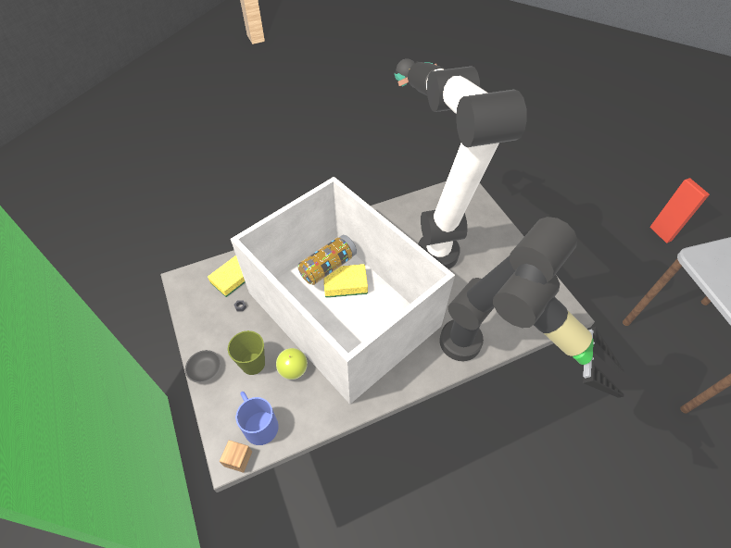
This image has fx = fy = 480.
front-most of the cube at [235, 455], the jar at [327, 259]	The cube.
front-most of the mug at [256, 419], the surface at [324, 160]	The mug at [256, 419].
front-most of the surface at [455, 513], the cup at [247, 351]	The cup at [247, 351].
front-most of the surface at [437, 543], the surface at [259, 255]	The surface at [259, 255].
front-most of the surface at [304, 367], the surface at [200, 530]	The surface at [304, 367].
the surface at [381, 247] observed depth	1.187 meters.
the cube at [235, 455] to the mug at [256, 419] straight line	0.099 meters.
